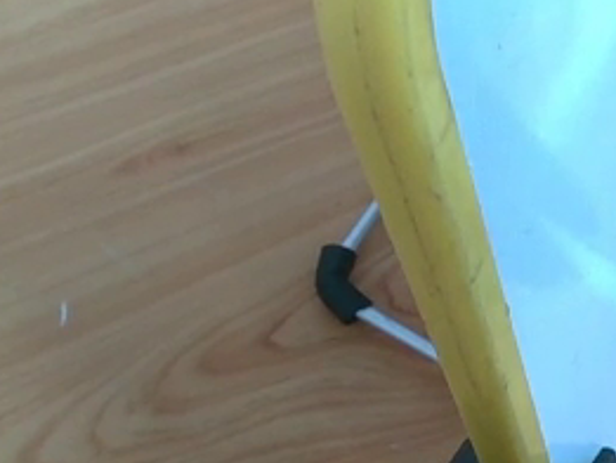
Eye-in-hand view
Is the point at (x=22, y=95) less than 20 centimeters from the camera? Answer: No
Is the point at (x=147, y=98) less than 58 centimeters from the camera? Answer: Yes
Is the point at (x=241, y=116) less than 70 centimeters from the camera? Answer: Yes
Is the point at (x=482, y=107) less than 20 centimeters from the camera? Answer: Yes
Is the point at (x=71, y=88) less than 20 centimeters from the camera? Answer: No
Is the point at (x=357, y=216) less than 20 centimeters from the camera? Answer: No
